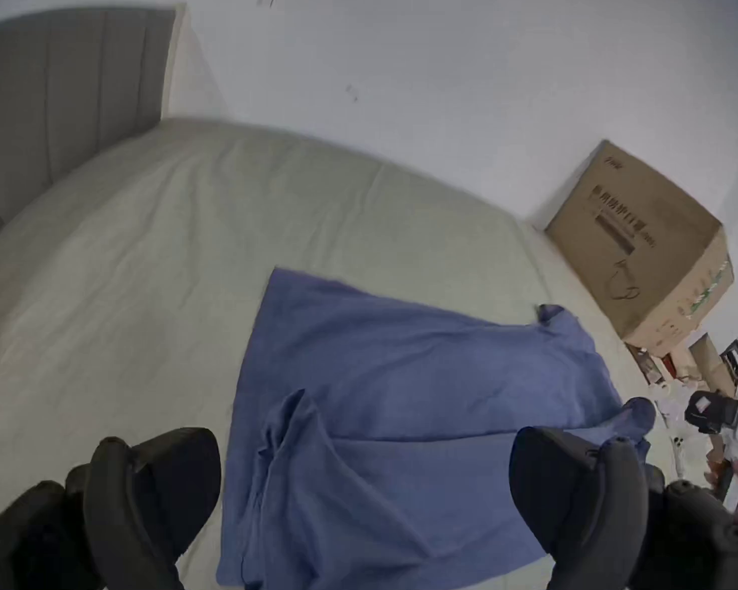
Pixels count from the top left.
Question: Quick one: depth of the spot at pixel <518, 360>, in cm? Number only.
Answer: 36.6

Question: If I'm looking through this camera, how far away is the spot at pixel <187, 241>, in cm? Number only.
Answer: 30.7

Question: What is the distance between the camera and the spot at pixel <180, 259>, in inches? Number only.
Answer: 11.2

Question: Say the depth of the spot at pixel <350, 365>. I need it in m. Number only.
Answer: 0.270

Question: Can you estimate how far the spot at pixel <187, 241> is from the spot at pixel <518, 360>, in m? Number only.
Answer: 0.472

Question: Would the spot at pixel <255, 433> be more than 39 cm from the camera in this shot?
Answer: No

